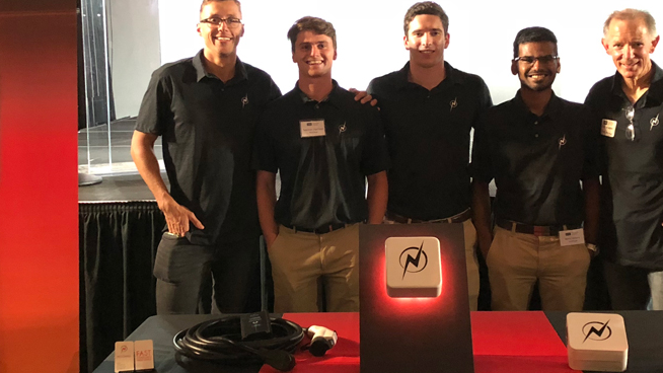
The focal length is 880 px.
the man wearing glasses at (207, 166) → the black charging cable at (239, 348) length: 122 cm
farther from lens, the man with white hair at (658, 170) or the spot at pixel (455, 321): The man with white hair at (658, 170)
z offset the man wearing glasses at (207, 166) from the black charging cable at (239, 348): 113 cm
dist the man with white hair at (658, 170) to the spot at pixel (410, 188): 82 cm
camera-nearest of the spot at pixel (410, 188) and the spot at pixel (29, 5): The spot at pixel (29, 5)
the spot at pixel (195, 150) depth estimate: 305 cm
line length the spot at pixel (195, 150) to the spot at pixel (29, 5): 92 cm
